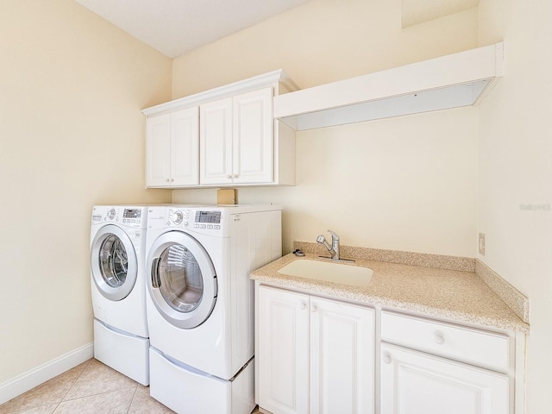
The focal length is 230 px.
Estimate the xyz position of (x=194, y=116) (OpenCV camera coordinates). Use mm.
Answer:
(-704, -779, 1967)

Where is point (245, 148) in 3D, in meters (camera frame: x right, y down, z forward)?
(-0.23, -0.44, 1.73)

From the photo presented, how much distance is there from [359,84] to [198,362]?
6.06 feet

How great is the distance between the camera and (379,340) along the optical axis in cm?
104

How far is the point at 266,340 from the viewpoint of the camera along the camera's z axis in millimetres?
1330

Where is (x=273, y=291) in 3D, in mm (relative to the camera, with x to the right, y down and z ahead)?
(-12, 488, 1309)

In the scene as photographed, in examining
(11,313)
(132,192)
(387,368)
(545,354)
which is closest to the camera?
(545,354)

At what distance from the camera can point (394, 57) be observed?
157cm

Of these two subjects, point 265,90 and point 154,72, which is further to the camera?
point 154,72

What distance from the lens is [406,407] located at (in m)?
0.98

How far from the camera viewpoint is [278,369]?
4.26 ft

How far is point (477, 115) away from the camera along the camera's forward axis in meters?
1.36

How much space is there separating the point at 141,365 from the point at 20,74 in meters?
2.18

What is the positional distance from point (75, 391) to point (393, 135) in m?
2.83

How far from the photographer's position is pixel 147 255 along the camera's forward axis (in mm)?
1508

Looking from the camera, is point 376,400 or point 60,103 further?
point 60,103

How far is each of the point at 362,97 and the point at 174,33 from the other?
2.02 meters

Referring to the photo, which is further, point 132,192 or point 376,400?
point 132,192

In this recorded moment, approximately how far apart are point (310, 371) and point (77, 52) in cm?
286

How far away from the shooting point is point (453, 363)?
0.89 metres

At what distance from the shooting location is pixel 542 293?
0.71m

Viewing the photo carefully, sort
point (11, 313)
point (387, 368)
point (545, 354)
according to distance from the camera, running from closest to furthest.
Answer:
point (545, 354)
point (387, 368)
point (11, 313)

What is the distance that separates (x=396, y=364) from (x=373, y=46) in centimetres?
196
